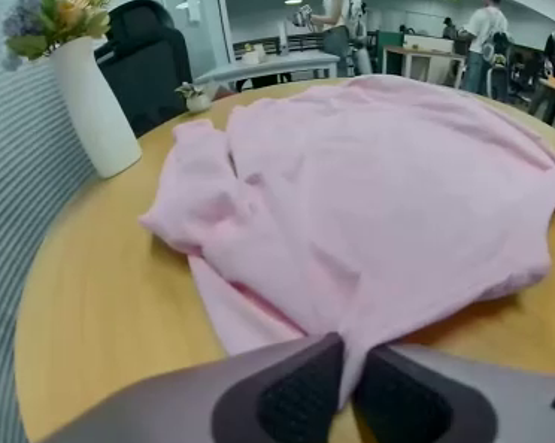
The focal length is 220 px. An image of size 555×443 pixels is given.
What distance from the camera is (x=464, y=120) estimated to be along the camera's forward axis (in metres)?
0.217

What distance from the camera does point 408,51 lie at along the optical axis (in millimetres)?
2380

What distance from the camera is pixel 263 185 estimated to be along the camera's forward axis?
0.187 meters

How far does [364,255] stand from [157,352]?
0.141 m

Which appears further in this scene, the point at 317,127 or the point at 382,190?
the point at 317,127

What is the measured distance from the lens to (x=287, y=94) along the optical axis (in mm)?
559

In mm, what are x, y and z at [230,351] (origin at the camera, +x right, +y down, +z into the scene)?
(-31, 76, 128)

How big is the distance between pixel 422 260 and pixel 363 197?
0.219 feet

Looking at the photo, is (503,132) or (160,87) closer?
(503,132)

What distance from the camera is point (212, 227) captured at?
0.172 m

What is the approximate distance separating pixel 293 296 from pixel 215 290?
5.4 cm

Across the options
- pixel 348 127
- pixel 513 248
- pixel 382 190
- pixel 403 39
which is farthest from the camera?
pixel 403 39

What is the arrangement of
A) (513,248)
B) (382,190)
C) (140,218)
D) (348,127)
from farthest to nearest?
(348,127)
(140,218)
(382,190)
(513,248)

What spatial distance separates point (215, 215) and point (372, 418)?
0.162 metres

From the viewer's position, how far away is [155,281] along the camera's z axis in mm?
171

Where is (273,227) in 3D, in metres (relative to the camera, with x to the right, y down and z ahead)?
(-0.003, 0.004, 0.155)

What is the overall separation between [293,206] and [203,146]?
171 millimetres

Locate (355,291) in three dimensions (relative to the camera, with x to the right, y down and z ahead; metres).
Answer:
(0.042, 0.040, 0.117)

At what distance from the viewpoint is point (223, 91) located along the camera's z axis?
37.74 inches

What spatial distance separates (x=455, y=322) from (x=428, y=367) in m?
0.067

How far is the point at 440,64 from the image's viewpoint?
8.662 ft

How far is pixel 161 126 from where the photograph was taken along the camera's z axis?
59.7 cm

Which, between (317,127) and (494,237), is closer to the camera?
(494,237)
